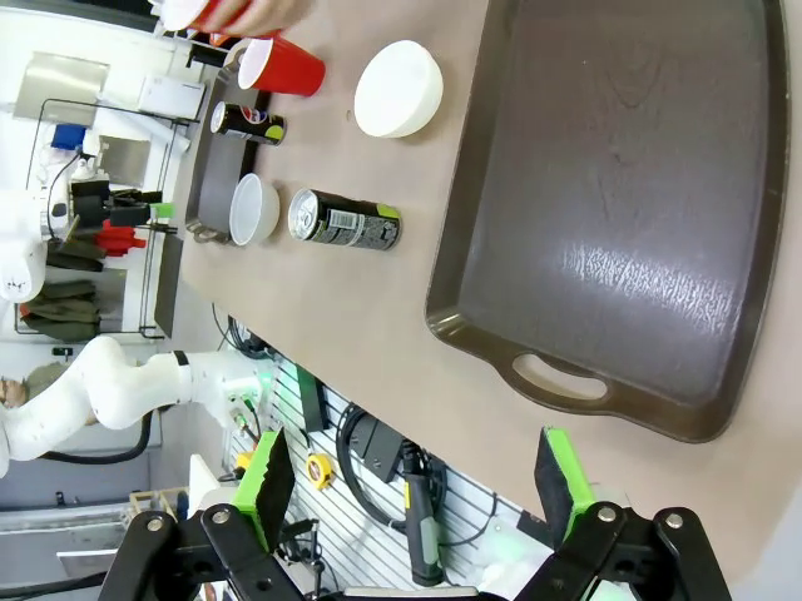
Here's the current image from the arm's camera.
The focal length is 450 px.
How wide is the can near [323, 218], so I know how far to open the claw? 5 cm
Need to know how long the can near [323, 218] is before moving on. 12 cm
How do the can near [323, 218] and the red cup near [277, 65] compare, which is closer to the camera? The can
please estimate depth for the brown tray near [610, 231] 33 cm
